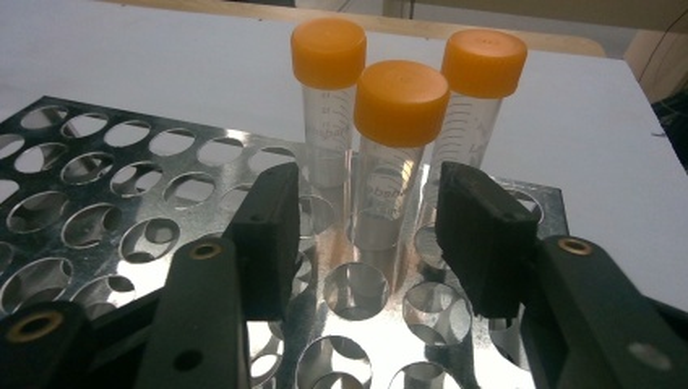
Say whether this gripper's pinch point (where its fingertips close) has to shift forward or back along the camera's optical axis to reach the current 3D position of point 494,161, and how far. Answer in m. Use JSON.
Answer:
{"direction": "forward", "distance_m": 0.140}

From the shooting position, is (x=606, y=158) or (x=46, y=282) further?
(x=606, y=158)

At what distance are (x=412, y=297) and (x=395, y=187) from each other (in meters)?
0.03

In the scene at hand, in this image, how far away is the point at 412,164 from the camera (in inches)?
3.42

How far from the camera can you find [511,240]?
0.07 m

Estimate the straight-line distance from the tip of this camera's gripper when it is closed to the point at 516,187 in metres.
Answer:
0.06

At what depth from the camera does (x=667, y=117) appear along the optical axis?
1.17 m

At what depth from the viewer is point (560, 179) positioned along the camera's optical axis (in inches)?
9.45

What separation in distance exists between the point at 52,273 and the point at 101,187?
0.04 meters

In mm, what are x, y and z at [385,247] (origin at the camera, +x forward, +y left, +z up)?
(109, -13, -16)

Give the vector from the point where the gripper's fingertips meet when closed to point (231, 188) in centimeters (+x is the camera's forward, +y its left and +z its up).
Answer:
(1.9, 5.1, 1.1)

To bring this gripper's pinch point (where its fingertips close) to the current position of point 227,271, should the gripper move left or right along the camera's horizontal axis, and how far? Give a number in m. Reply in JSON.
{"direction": "left", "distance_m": 0.030}

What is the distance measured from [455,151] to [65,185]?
14.1cm

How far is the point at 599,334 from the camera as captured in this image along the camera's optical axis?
50 mm

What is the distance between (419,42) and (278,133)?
0.21 metres

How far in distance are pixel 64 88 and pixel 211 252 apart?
35.3cm

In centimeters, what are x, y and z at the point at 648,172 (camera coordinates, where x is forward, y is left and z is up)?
(24.4, -21.3, 1.6)

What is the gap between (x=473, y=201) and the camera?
81 mm

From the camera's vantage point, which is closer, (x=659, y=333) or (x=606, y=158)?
(x=659, y=333)

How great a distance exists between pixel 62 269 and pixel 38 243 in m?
0.01

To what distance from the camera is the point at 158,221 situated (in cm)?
12.2

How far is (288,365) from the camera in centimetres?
8.4

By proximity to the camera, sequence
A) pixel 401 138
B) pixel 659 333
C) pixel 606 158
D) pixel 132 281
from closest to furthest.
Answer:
pixel 659 333 → pixel 401 138 → pixel 132 281 → pixel 606 158

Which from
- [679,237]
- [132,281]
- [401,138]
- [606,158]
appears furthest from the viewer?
[606,158]

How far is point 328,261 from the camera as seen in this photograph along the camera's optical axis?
0.11 m

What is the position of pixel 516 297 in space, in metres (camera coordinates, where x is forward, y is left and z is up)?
(0.078, -0.039, -0.023)
